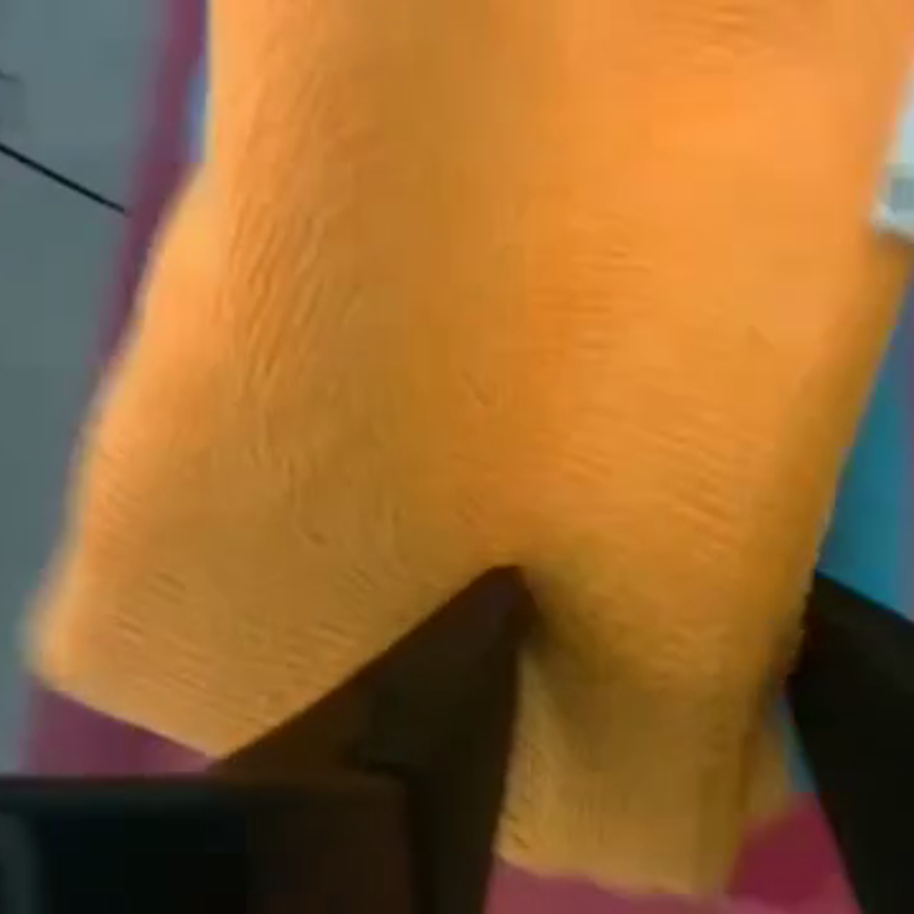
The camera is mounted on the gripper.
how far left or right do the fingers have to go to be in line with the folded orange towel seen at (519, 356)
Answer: left: 1.7 centimetres
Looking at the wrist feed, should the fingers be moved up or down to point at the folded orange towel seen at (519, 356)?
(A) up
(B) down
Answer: A
